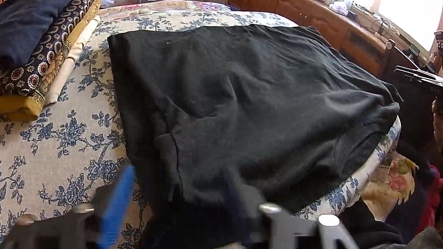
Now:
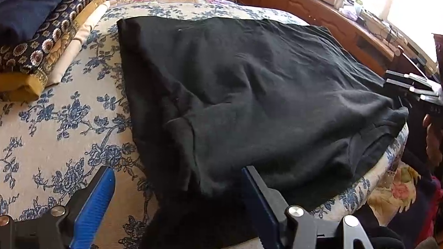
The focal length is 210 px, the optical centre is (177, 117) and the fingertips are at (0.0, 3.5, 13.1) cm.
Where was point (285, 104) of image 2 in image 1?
[271, 112]
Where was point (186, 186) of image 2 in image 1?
[171, 197]
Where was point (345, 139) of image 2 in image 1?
[331, 141]
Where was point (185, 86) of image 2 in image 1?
[173, 100]
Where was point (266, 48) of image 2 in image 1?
[254, 55]
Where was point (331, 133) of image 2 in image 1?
[317, 136]
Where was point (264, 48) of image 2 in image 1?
[252, 55]
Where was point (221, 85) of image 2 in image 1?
[208, 97]
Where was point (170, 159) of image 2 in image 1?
[160, 172]
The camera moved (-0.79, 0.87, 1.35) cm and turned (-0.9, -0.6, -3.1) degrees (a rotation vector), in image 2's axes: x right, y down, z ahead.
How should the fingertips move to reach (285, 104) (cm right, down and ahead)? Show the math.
Match in image 1: (271, 112)
Lens distortion: too large to triangulate
Depth ≈ 17.8 cm
Right of the camera ≈ 10.2 cm
Down from the camera ≈ -1.2 cm
Offset = (right, down, depth) - fingertips = (10.2, -1.2, 17.8) - (0.0, 3.5, 13.1) = (10.2, -4.7, 4.7) cm
Is that point where the fingertips would close? no
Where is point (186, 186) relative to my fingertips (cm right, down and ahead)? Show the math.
Match in image 1: (171, 197)
Lens distortion: small
Corrected for the turn = (171, 197) rotated by (0.9, 0.6, 3.1) degrees = (169, 193)
Parallax in x = 169 - 186 = -17 px
Pixels from centre = 169 - 177 = -8 px
Depth = (focal length · move right - pixels from centre · move ahead) / parallax = (210 · (-0.79) - (-8) · 1.35) / (-17) = (-165.9 - (-10.8)) / (-17) = -155.1 / (-17) = 9.1 cm
Right of the camera = (x - centre x) · depth / focal length = (186 - 177) · 9.1 / 210 = 0.4 cm
Down from the camera = (y - centre y) · depth / focal length = (186 - 117) · 9.1 / 210 = 3.0 cm
Offset = (right, down, depth) - fingertips = (0.4, 3.0, 9.1) - (0.0, 3.5, 13.1) = (0.4, -0.5, -4.0) cm
Is that point where the fingertips would close? maybe
